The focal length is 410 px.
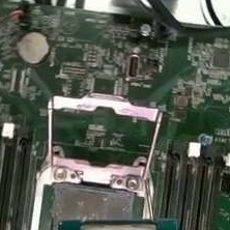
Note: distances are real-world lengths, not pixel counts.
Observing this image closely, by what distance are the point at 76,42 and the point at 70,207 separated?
0.11 meters

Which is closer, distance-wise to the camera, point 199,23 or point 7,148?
point 7,148

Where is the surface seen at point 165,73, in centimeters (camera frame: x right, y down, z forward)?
(3.3, -2.7, 27.1)

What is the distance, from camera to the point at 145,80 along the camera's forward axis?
270 mm

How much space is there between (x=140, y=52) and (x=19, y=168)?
4.29 inches

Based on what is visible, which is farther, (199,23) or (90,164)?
(199,23)

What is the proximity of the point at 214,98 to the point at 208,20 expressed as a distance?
0.184 feet

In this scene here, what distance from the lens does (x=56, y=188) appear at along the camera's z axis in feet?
0.86

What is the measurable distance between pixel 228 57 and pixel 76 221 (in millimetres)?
167

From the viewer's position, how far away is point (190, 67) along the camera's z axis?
0.891 ft

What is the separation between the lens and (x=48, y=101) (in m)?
0.27

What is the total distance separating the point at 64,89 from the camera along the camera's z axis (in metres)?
0.27

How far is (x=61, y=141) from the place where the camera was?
267 millimetres

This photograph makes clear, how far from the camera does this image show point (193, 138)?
0.889 feet

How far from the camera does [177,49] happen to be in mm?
271

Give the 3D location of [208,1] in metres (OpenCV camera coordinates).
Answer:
(0.062, -0.076, 0.275)

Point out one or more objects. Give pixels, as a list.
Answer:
- cpu cover (130, 109)
